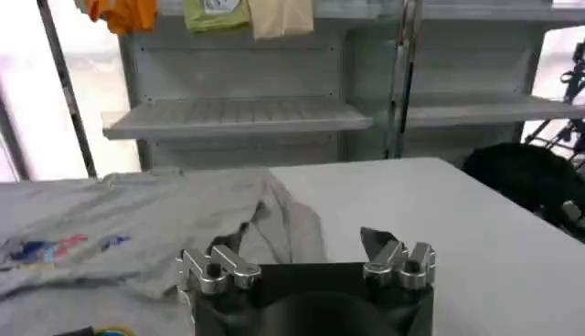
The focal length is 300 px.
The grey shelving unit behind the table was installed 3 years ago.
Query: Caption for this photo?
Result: Robot gripper facing grey fabric on a table
Query: From this vantage point, how far off is point (285, 177) (centimeters)? A rough figure will do. Answer in JSON.
Result: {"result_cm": 49}
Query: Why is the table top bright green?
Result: It isn't green; it's white.
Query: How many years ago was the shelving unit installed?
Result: The shelving unit was installed 3 years ago.
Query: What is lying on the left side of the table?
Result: It is a grey piece of fabric that looks like a garment with a colourful print.
